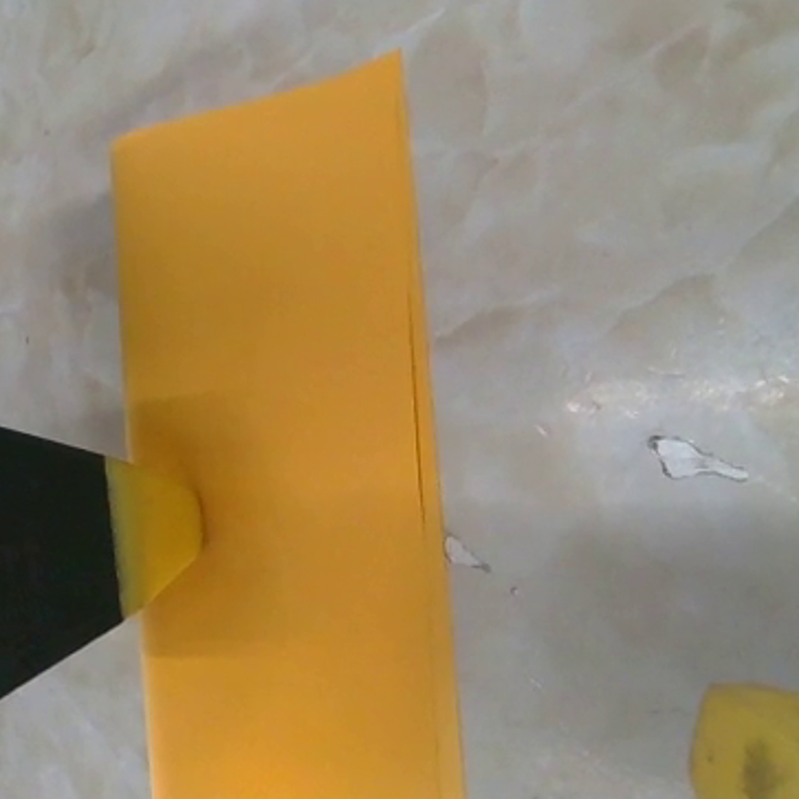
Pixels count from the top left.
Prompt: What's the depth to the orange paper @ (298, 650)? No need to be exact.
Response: 22 cm.

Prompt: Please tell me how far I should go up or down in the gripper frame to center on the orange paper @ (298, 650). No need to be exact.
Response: Down 8 cm.

